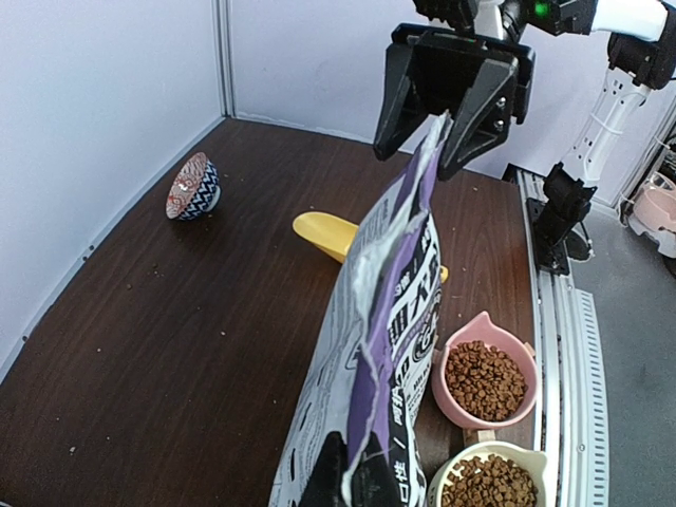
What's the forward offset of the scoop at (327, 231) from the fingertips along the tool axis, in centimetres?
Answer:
40.1 centimetres forward.
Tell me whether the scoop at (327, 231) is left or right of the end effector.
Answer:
Left, as far as I can tell.
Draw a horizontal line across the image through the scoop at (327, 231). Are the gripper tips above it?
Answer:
No.
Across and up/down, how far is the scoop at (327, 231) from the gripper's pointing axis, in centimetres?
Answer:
Move 3.2 centimetres left and 7.4 centimetres down.
